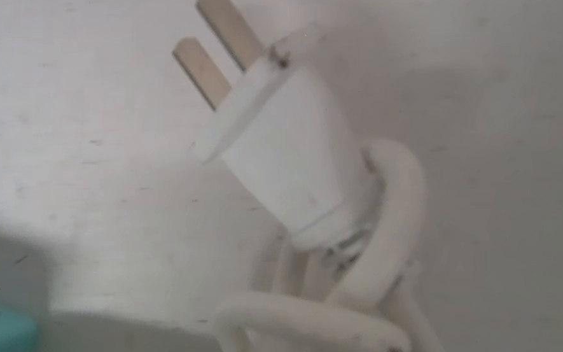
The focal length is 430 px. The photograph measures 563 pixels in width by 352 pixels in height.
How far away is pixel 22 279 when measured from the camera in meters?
0.096

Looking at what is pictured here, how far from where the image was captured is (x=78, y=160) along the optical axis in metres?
0.100

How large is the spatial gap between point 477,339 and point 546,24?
0.071 m

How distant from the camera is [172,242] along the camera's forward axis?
10.0 cm

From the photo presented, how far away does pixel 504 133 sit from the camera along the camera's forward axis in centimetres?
10.9

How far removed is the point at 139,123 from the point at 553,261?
3.99 inches

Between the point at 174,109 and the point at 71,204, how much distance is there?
33 millimetres

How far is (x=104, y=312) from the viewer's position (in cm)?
9.7

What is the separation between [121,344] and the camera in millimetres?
97

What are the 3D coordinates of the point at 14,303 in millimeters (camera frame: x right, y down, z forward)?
(-66, 30, 96)

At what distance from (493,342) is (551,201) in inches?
1.30

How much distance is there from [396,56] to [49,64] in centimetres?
8.5

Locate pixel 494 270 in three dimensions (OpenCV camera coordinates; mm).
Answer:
(48, 21, 105)

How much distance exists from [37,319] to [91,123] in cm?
4.7

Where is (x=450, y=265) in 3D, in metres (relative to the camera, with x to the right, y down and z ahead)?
(0.039, 0.020, 0.105)

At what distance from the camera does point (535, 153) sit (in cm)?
10.9

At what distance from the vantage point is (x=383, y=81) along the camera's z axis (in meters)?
0.109

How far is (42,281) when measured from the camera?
9.7cm
